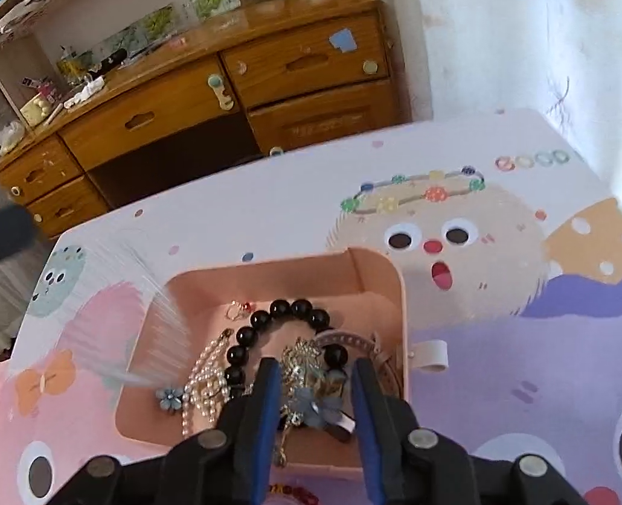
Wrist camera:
1. From where this photo was taken, how far away is point x=470, y=387?
It's 19.5 cm away.
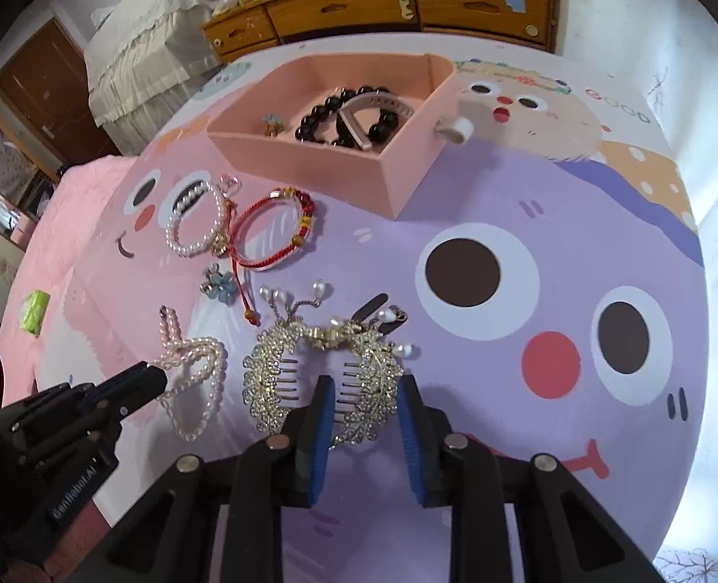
2. From where this photo was taken, how far away is point x=281, y=238?
It's 18.9 cm away.
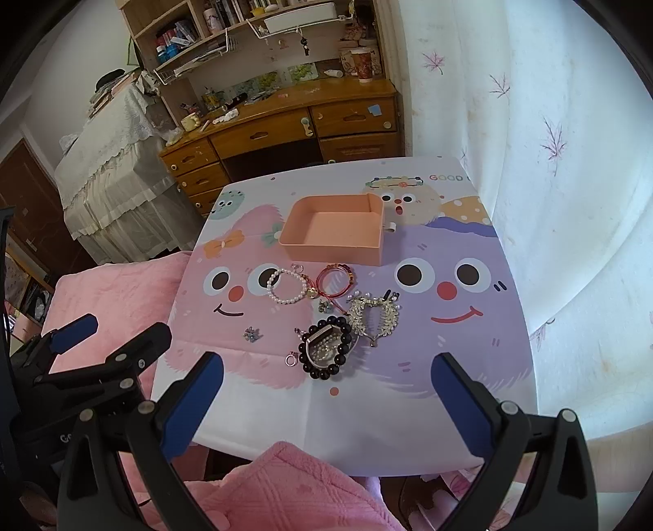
3. From where this photo was taken, how far away is point x=307, y=132?
It's 91.7 cm away.
